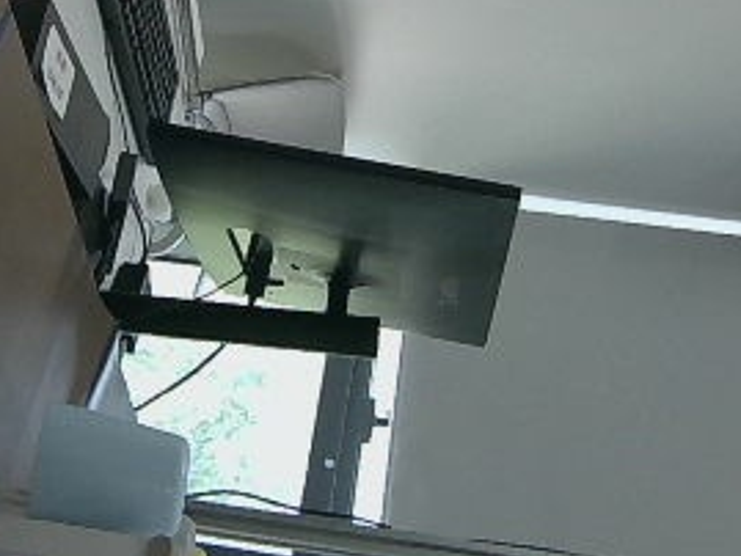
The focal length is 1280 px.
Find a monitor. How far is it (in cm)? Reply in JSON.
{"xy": [331, 235], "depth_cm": 118.8}
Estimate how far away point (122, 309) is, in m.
1.284
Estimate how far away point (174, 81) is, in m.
1.657
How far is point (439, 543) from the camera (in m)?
1.356
